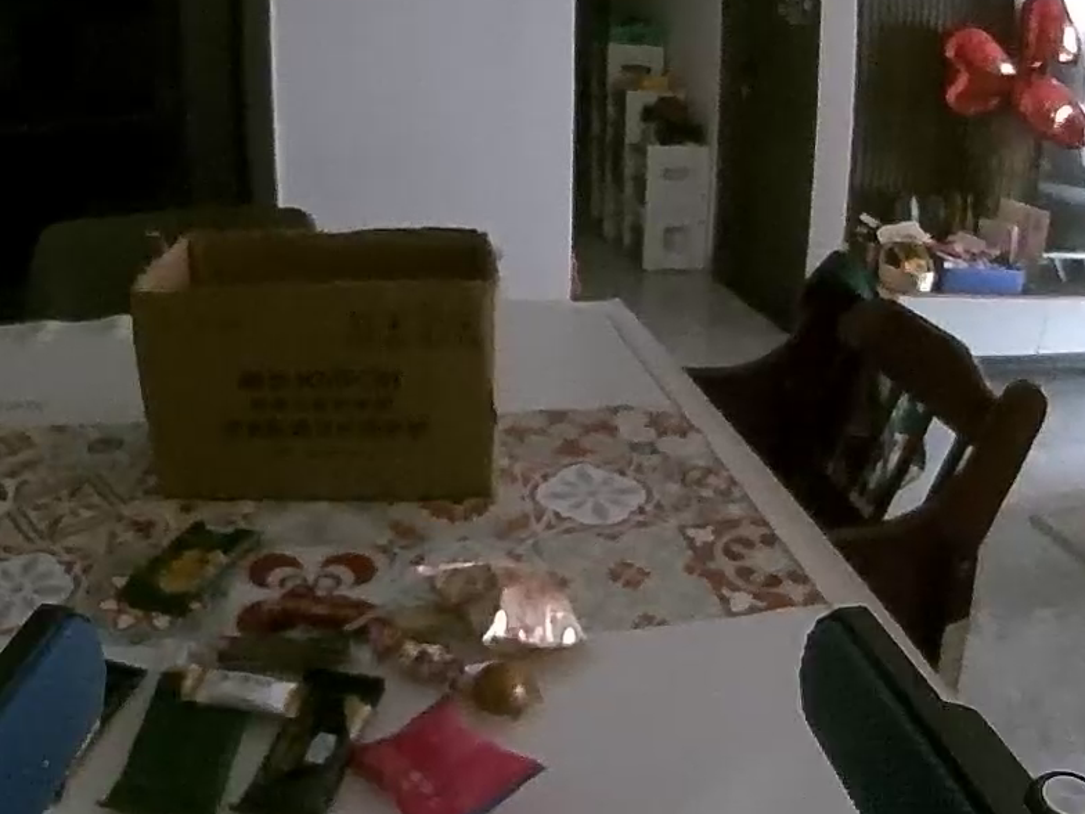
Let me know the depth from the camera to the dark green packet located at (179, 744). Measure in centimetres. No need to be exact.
34 centimetres.
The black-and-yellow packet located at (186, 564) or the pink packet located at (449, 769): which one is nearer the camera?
The pink packet.
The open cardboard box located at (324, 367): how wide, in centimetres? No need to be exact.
23 centimetres.
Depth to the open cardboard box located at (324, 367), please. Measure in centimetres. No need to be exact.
52 centimetres.
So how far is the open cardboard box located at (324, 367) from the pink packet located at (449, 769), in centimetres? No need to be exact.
27 centimetres.
